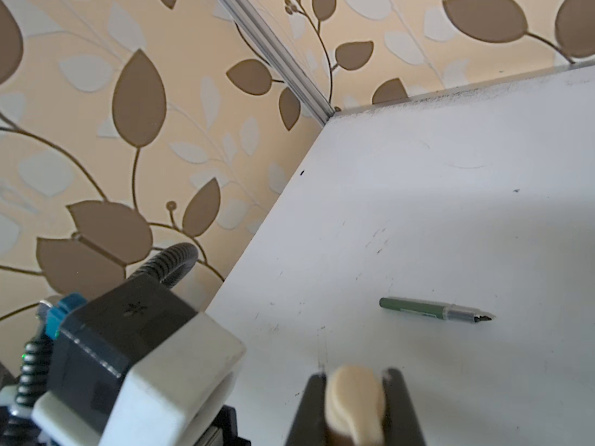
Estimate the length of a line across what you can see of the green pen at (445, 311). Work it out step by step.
Actual size ≈ 11.8 cm
Edge pixels: (379, 303), (493, 318)
Size in pixels = sqrt((493 - 379)^2 + (318 - 303)^2) = 115 px
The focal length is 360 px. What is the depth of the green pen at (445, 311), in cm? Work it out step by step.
Depth = focal length * actual size / size in pixels = 360 * 11.8 / 115 = 36.9 cm
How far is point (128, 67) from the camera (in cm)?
60.6
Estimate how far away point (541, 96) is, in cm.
45.3
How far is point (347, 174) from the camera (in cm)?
61.6
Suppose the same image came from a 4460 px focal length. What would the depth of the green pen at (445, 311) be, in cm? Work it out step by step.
Depth = focal length * actual size / size in pixels = 4460 * 11.8 / 115 = 457.6 cm
